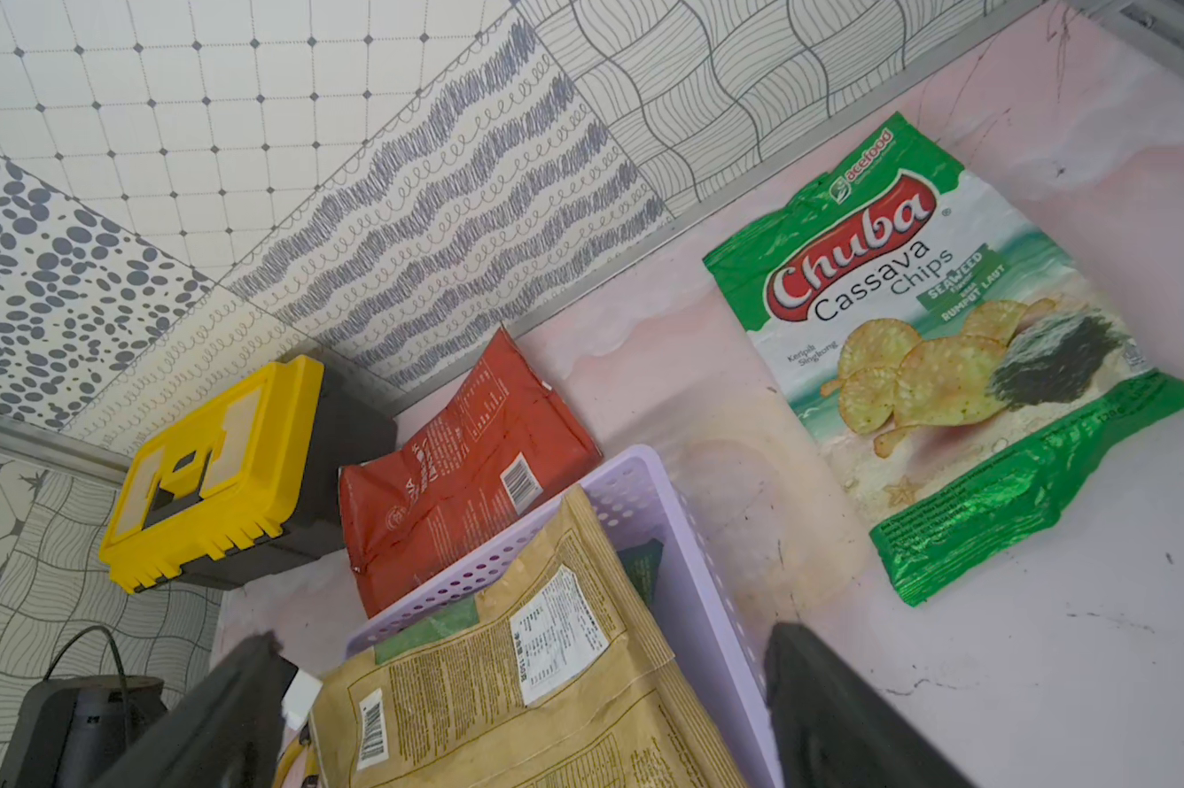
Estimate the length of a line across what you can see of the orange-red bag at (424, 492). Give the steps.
Physical size ≈ 27.8 cm
Endpoints: (348, 551), (554, 392)
Apparent size = √((554 − 348)² + (551 − 392)²) = 260 px
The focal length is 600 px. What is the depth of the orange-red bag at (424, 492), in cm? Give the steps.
Depth = focal length × physical size ÷ apparent size = 600 × 27.8 ÷ 260 = 64.2 cm
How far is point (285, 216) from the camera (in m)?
0.586
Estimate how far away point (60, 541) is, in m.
0.771
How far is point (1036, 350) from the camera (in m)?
0.339
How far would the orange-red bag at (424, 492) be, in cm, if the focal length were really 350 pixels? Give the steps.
Depth = focal length × physical size ÷ apparent size = 350 × 27.8 ÷ 260 = 37.4 cm
